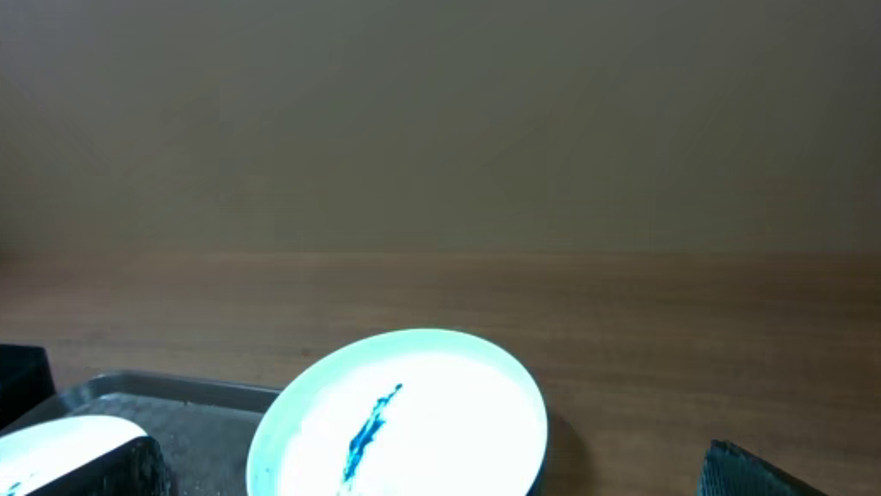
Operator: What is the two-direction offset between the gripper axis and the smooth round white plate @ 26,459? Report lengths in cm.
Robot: The alignment correction needed for the smooth round white plate @ 26,459 in the end effector's frame is 29.0 cm left and 21.8 cm down.
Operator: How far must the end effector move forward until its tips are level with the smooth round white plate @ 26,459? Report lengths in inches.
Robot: Only counting the approach direction, the smooth round white plate @ 26,459 is forward of the fingertip plane by 8.7 in.
